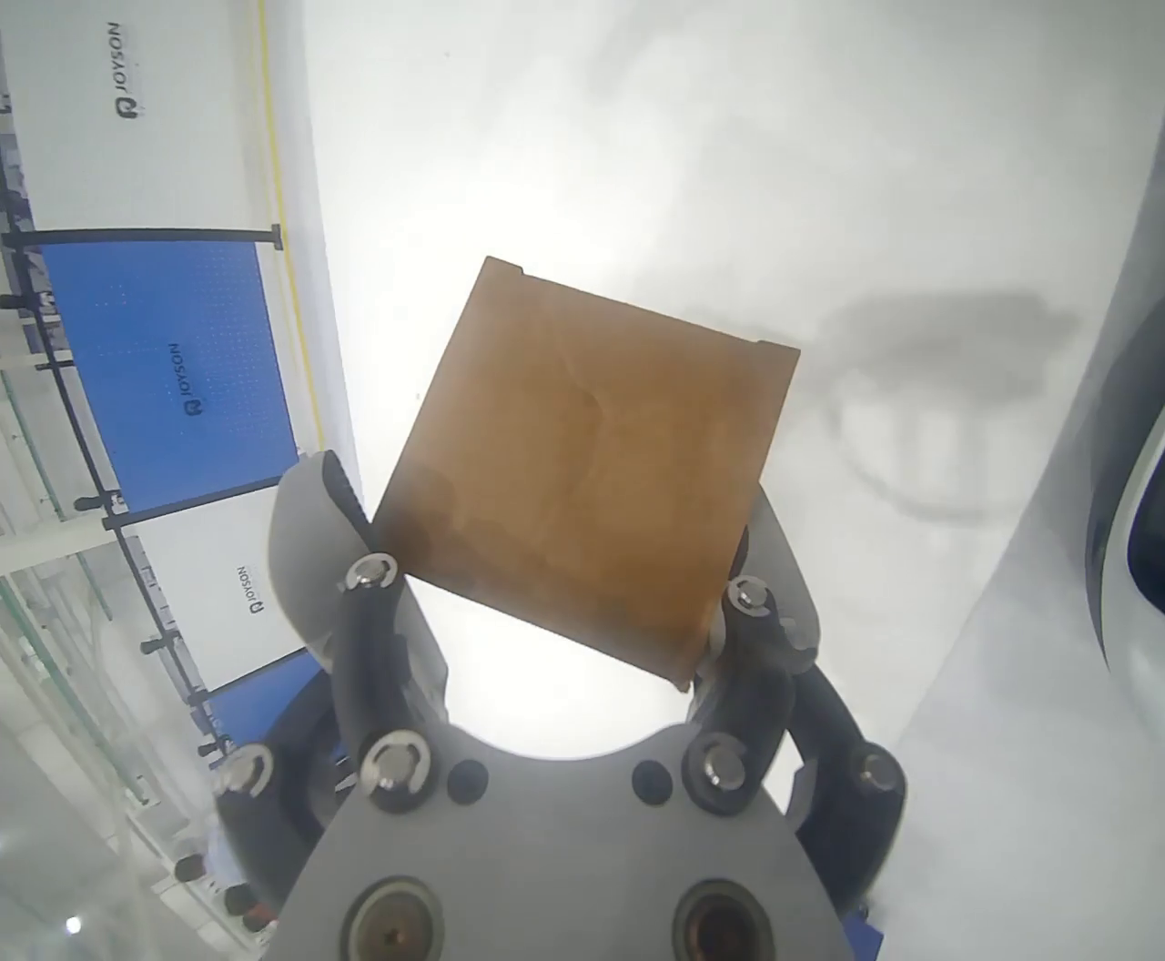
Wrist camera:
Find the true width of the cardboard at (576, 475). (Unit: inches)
3.3 inches.
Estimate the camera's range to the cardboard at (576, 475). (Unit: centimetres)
10.3 centimetres.
